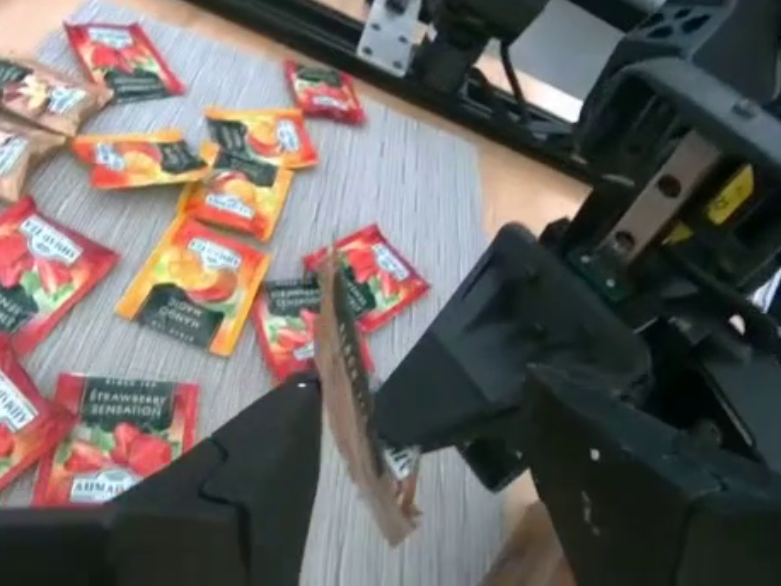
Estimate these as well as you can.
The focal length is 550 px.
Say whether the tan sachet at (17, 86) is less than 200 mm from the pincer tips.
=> no
